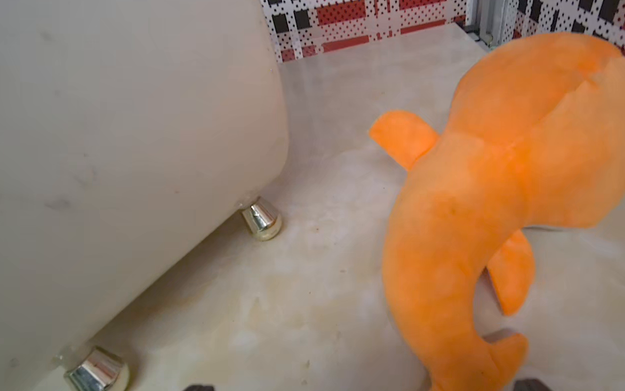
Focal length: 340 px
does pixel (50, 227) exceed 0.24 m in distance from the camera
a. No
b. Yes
a
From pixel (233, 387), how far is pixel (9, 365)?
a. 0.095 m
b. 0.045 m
a
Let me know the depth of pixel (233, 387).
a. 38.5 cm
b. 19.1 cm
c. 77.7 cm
b
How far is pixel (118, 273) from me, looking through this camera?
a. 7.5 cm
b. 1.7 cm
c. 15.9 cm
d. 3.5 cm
c
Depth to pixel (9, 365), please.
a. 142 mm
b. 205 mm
a
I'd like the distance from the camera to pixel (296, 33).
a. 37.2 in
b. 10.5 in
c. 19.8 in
c
